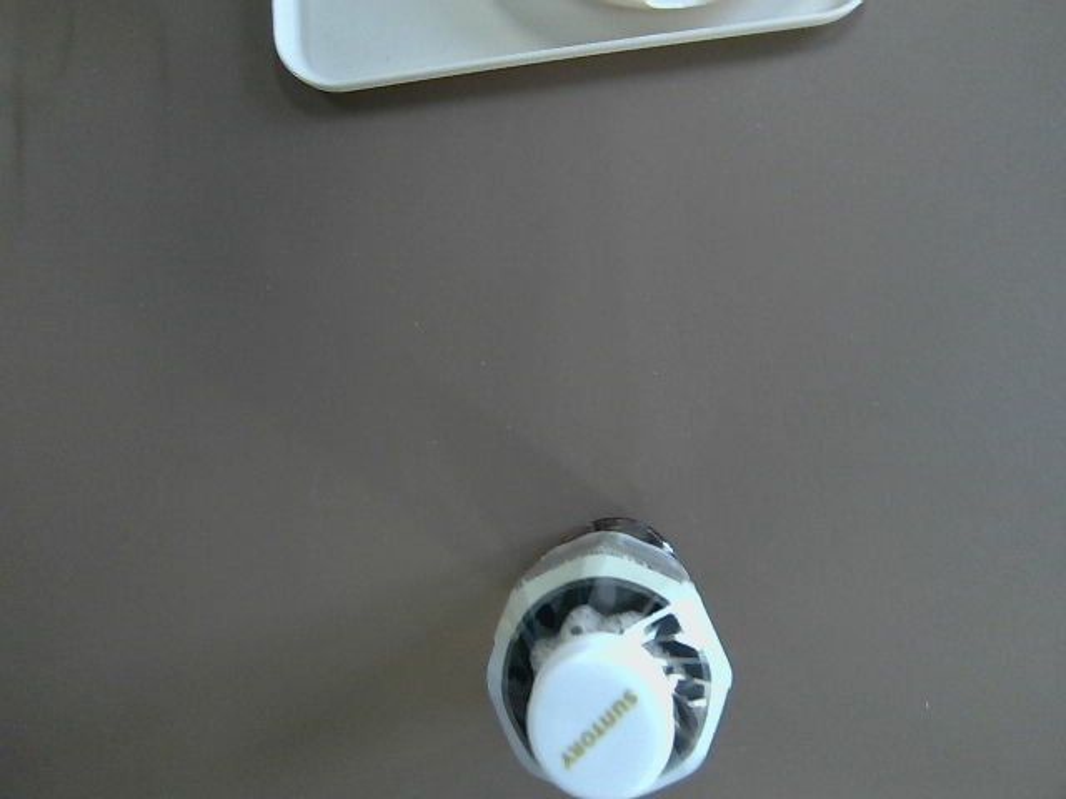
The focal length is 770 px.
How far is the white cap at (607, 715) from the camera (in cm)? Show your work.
True size ≈ 2.9 cm
Edges: (528, 715), (672, 715)
Size in the image = 672 − 528 = 144 px
Depth = focal length × true size ÷ size in the image = 770 × 2.9 ÷ 144 = 15.5 cm
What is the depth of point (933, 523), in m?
0.349
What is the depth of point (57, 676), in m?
0.387
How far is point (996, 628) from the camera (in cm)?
34.2
